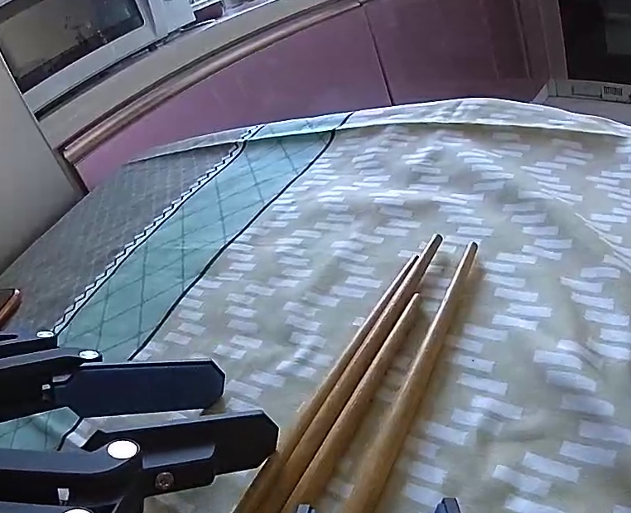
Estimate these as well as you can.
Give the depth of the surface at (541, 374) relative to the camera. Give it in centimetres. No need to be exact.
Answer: 14
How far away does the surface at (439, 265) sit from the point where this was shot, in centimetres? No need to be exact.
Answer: 20
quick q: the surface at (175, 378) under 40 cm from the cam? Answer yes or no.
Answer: Yes
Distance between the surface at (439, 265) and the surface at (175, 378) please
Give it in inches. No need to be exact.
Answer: 4
